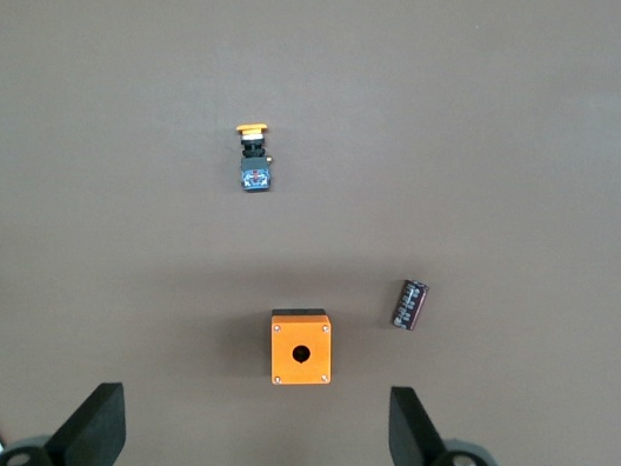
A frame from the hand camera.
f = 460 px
Input: Estimate depth: point (x=299, y=130). Report lengths in m. Tell me briefly.
Output: About 0.583 m.
Input: Estimate depth: point (x=614, y=435). Report lengths in m. Tell me briefly.
Output: About 0.672 m.
Input: Estimate depth: point (x=279, y=231). Report lengths in m. Tell me briefly.
Output: About 0.597 m.
Input: Estimate depth: point (x=65, y=304). Report lengths in m. Tell me briefly.
Output: About 0.585 m.
